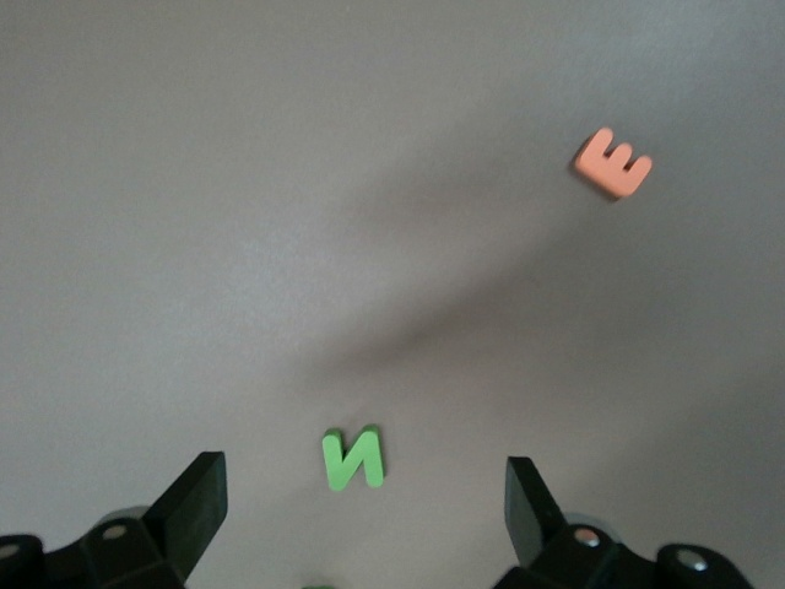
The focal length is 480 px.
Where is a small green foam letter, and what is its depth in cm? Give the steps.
Pixel: (366, 450)
Edge pixels: (325, 461), (380, 456)
Apparent size = sqrt((380 - 325)^2 + (461 - 456)^2) = 55 px
Real size ≈ 2.9 cm
Depth = focal length * real size / apparent size = 480 * 2.9 / 55 = 25.3 cm
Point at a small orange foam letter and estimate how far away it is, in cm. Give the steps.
Pixel: (611, 171)
Edge pixels: (587, 145), (640, 184)
Apparent size = sqrt((640 - 587)^2 + (184 - 145)^2) = 66 px
Real size ≈ 3.2 cm
Depth = focal length * real size / apparent size = 480 * 3.2 / 66 = 23.3 cm
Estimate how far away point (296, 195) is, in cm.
24.1
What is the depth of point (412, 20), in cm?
22.8
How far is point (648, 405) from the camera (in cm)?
25.1
